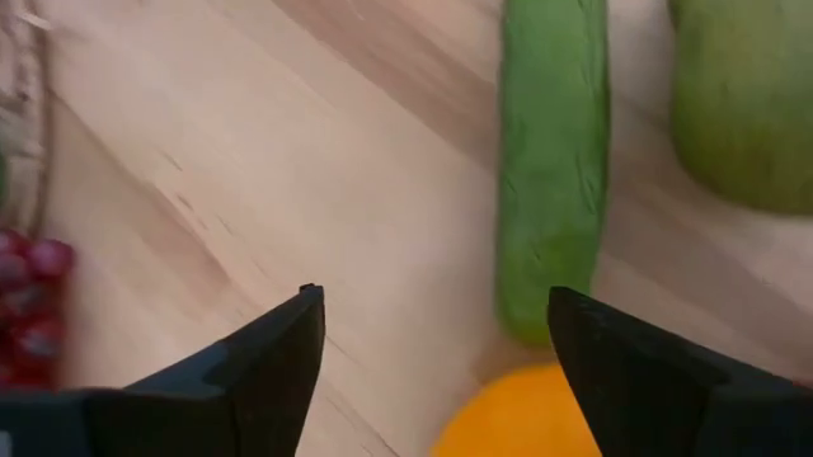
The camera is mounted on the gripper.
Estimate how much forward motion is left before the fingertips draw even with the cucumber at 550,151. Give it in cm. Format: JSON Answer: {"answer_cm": 3.3}
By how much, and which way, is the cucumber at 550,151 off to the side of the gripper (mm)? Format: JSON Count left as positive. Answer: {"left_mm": -36}
